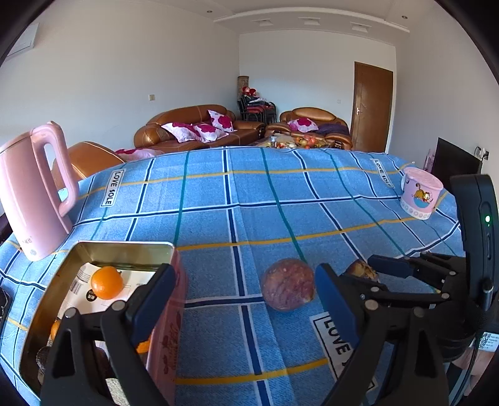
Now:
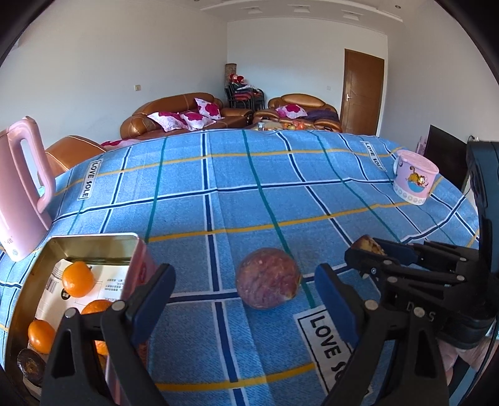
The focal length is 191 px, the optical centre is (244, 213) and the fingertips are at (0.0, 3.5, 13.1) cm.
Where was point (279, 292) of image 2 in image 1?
[300, 296]
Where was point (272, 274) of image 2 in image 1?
[294, 280]
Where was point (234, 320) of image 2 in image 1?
[259, 321]
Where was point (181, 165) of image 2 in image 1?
[204, 179]
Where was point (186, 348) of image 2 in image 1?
[216, 346]
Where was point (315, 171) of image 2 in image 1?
[328, 188]
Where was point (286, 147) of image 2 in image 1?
[301, 165]
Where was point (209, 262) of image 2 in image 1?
[234, 271]
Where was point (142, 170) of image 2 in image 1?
[166, 182]
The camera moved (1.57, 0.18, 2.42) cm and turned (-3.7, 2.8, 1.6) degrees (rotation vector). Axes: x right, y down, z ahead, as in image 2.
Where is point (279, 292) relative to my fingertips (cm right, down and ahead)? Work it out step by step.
Match in image 1: (300, 296)
Lens distortion: too large to triangulate
Depth: about 11.9 cm
Right of the camera: about 2.4 cm
Down from the camera: about 5.3 cm
From the fingertips = (right, down, depth) - fingertips = (2.4, 5.3, 11.9) - (0.0, 3.5, 13.1) = (2.4, 1.8, -1.2) cm
Would closing now pinch that exact spot? maybe
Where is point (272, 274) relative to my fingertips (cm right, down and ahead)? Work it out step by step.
Match in image 1: (294, 280)
Lens distortion: too large to triangulate
Depth: about 12.4 cm
Right of the camera: about 1.9 cm
Down from the camera: about 4.1 cm
From the fingertips = (right, down, depth) - fingertips = (1.9, 4.1, 12.4) - (0.0, 3.5, 13.1) = (1.9, 0.6, -0.7) cm
Would closing now pinch that exact spot? yes
